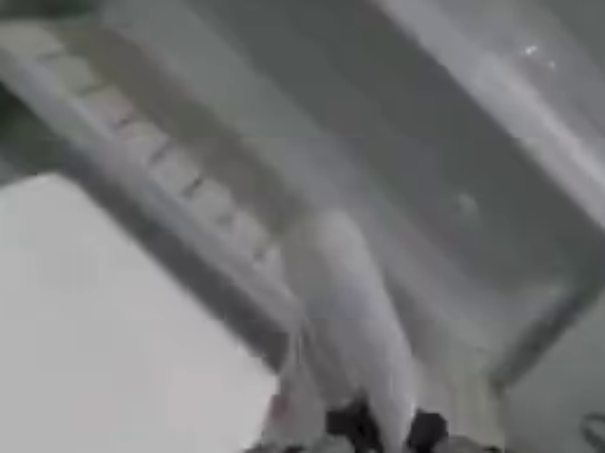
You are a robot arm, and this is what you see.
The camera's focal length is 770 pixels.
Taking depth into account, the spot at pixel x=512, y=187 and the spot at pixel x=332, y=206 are 0.30m apart.
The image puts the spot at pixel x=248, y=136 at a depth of 1.29m.
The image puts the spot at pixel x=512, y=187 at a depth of 1.28m.
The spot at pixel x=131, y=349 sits 0.51m from the camera.
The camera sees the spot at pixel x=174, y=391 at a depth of 0.51m.
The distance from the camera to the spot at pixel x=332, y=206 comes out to 1.31m.
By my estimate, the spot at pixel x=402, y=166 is 1.29m from the camera.
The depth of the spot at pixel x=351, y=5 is 1.23m.
